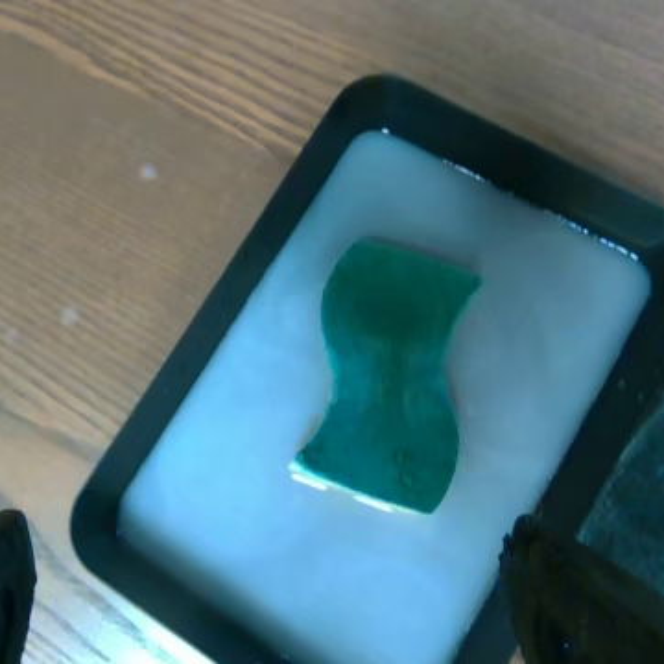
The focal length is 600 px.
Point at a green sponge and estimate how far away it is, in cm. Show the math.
Position in the image: (380, 450)
Edges: (370, 496), (411, 252)
Span in pixels = √((411 − 370)² + (496 − 252)²) = 247 px
True span ≈ 11.1 cm
Distance from the camera = focal length × true span ÷ span in pixels = 600 × 11.1 ÷ 247 = 27.0 cm
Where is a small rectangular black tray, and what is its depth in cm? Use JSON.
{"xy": [388, 104], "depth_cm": 29.7}
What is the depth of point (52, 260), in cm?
33.0
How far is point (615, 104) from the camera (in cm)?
31.7
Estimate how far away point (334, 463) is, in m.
0.264
